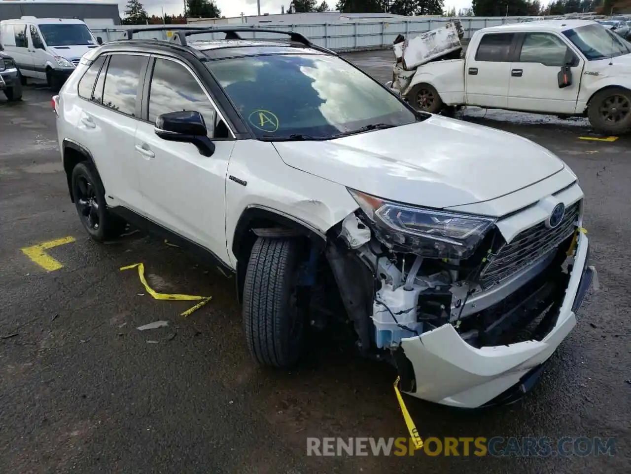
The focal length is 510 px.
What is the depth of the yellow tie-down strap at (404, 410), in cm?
258.6
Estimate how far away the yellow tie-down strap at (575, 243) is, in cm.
293.9
